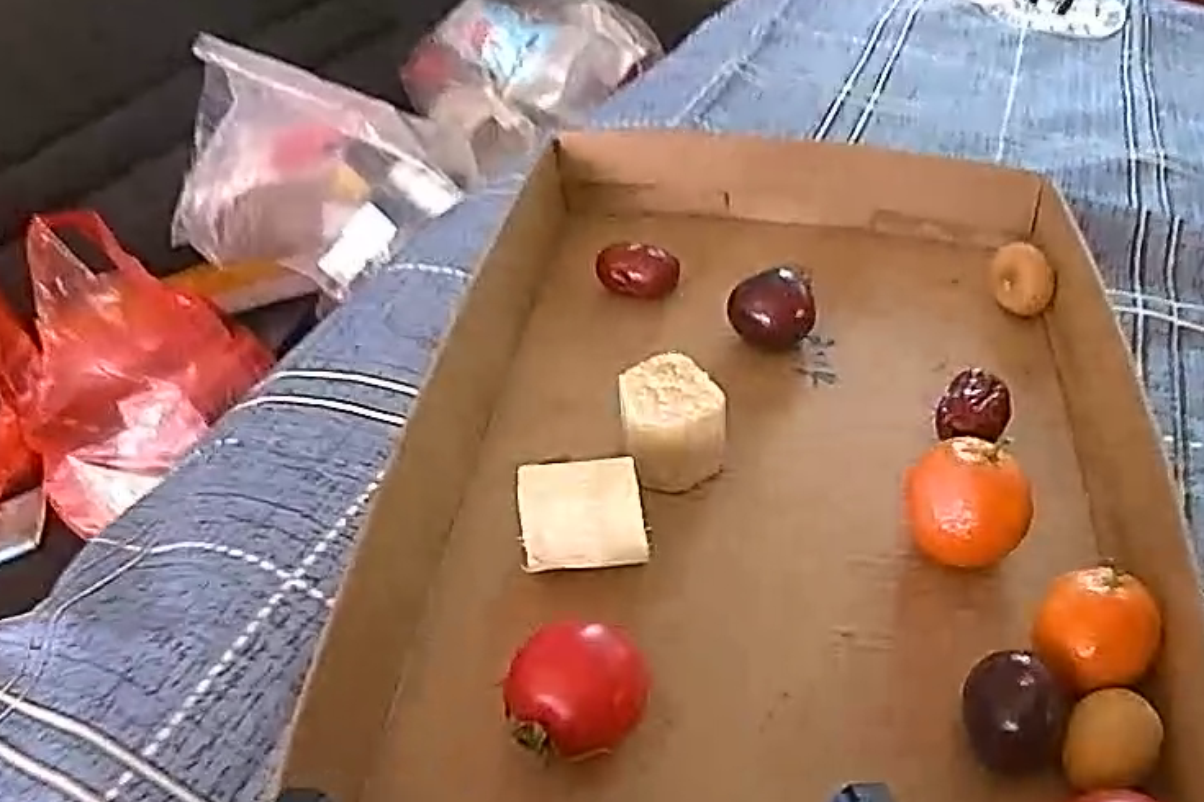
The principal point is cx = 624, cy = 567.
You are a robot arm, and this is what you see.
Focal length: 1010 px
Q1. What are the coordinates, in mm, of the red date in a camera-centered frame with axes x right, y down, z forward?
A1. [118, -42, 287]

